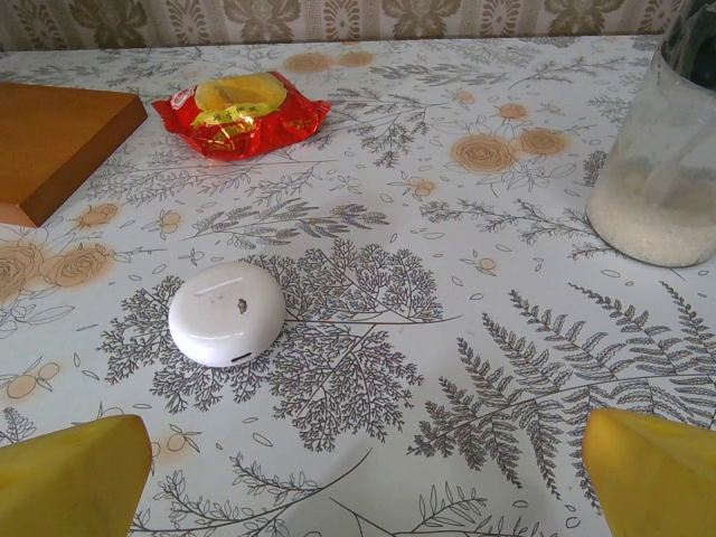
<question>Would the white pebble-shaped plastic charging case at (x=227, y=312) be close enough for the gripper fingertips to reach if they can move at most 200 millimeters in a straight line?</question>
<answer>Yes.</answer>
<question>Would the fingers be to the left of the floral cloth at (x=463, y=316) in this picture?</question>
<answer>Yes.</answer>
